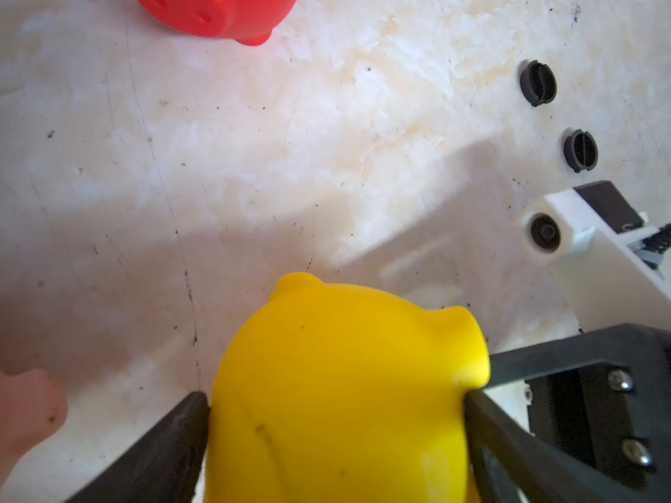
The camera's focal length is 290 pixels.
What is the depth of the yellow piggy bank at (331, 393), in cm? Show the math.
Physical size ≈ 7.2 cm
Edges: (214, 384), (461, 404)
Size in pixels = √((461 - 214)² + (404 - 384)²) = 248 px
Depth = focal length × physical size / size in pixels = 290 × 7.2 / 248 = 8.4 cm
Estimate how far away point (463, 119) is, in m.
0.224
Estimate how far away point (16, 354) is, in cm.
12.8
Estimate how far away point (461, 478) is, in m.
0.078
